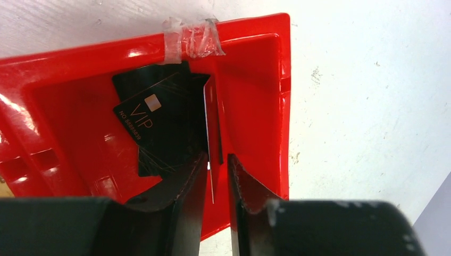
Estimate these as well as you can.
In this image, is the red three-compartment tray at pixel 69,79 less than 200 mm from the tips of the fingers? Yep
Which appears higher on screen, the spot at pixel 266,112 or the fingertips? The spot at pixel 266,112
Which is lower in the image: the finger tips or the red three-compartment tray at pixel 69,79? The finger tips
